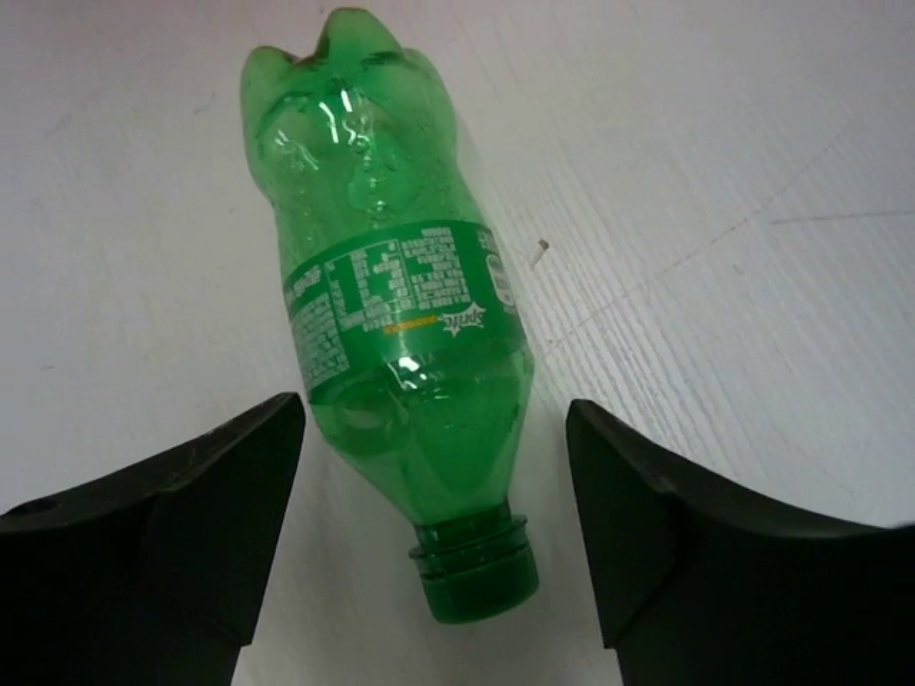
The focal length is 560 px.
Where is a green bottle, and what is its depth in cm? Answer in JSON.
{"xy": [411, 346], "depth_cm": 12.7}
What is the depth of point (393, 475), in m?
0.137
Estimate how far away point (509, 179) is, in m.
0.190
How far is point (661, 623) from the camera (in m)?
0.083
